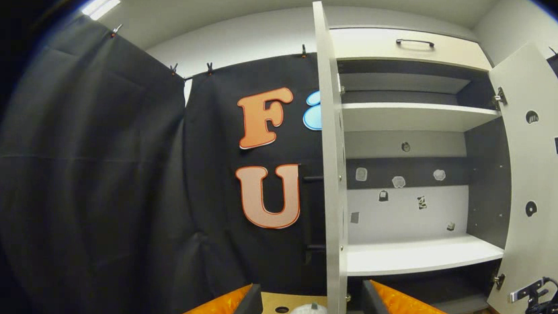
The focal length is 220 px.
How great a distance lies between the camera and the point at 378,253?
0.526 m

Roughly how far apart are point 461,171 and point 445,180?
0.091m

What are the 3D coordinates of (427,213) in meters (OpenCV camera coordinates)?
(0.558, 0.227, 0.645)

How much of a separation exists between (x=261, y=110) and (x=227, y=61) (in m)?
0.585

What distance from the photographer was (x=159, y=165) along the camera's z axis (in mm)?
941

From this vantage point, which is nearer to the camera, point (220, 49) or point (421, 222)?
point (421, 222)

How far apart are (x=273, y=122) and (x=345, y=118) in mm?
481

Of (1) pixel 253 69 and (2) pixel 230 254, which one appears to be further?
(1) pixel 253 69

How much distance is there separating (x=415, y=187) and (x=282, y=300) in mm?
875

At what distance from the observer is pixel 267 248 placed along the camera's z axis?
0.962 metres

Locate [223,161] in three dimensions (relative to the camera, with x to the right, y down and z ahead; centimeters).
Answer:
(-29.1, 2.2, 110.2)

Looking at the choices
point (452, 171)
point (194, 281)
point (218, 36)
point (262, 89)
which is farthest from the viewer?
point (218, 36)

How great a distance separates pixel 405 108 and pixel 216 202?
0.964 meters

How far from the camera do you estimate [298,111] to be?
1026 mm

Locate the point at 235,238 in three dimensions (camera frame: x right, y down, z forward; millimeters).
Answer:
(-235, 462, 1015)

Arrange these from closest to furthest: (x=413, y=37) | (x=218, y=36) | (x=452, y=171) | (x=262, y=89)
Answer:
(x=413, y=37)
(x=452, y=171)
(x=262, y=89)
(x=218, y=36)

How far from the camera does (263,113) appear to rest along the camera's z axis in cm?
108.2

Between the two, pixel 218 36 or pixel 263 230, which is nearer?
pixel 263 230

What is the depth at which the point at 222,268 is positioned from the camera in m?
0.967

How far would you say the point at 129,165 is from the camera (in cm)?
77.7

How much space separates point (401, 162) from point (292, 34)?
3.760 ft

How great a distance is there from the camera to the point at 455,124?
569 mm

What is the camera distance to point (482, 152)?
1.637 feet
